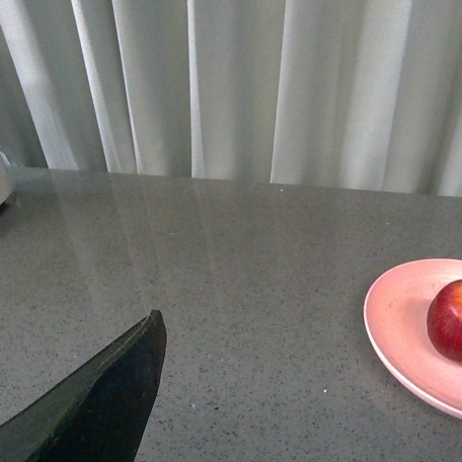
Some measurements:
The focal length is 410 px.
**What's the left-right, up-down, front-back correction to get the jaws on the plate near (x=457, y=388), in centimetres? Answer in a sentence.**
For the jaws to reach the plate, they need to travel 14.6 cm to the right, 22.6 cm down and 17.1 cm forward.

